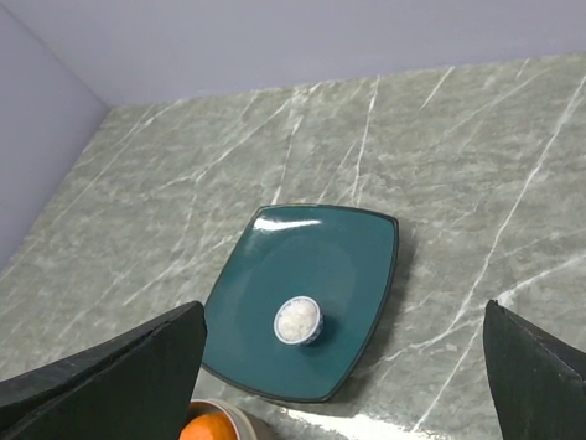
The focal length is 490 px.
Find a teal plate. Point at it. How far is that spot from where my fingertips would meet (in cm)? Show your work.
Where the fingertips would meet: pixel (341, 314), depth ≈ 14.9 cm
Teal plate: pixel (328, 253), depth ≈ 45.3 cm
Ahead = object depth − fingertip depth = 45.3 − 14.9 = 30.4 cm
Right of the fingertips ≈ -2.2 cm
Down from the fingertips ≈ -1.9 cm
Total distance = √(ahead² + right² + down²) = √(30.4² + (-2.2)² + (-1.9)²) = 30.5 cm
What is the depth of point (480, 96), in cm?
49.7
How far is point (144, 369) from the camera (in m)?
0.109
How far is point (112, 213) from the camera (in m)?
0.675
